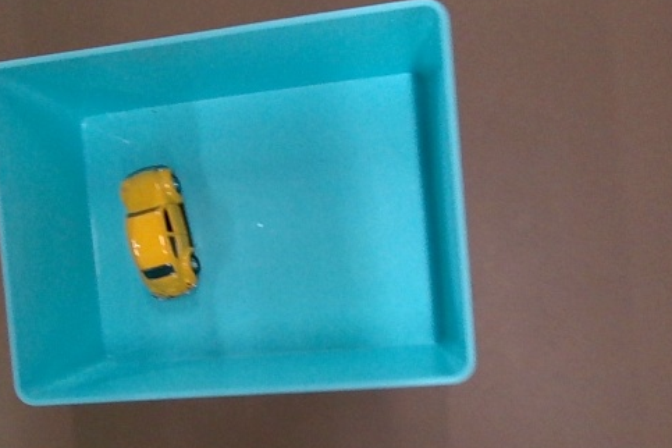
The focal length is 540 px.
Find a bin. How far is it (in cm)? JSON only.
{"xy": [459, 230], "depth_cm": 34.4}
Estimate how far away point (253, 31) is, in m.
0.338
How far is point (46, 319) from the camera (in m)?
0.410
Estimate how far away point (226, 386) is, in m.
0.369
